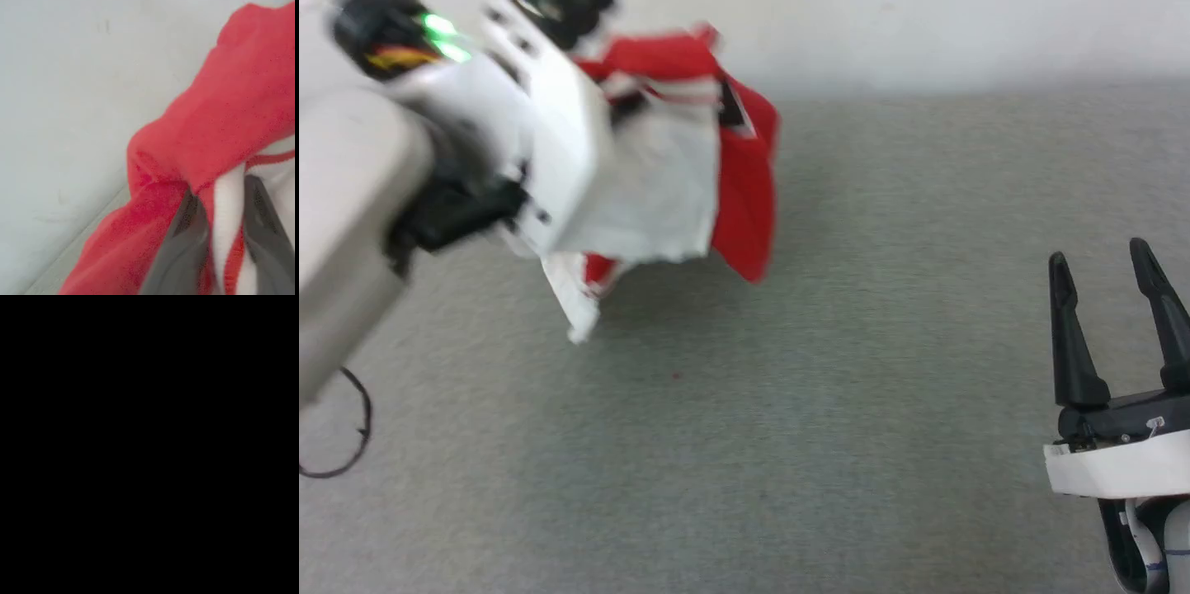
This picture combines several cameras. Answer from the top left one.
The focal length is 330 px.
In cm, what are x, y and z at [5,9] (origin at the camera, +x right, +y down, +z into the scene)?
(-11.7, -11.6, 31.1)

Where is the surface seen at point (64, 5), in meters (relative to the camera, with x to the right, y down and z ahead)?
(-0.074, -0.131, 0.328)

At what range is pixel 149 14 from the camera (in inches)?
14.59

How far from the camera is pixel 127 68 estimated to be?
1.348 feet

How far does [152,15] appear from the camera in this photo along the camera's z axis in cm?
37.4

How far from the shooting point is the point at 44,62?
361 millimetres

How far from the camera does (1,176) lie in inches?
17.36

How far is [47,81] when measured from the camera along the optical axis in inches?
14.86

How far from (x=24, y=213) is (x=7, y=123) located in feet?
0.541

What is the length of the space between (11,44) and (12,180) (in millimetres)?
182

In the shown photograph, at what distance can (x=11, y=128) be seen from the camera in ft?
1.310

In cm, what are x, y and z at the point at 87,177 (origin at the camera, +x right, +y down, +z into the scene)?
(-8.3, 4.3, 51.7)

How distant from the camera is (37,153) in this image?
1.446ft

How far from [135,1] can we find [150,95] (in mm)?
133

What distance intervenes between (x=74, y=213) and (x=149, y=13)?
333 millimetres

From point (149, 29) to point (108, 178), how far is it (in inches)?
9.66

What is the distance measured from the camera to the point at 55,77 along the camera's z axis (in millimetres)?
378
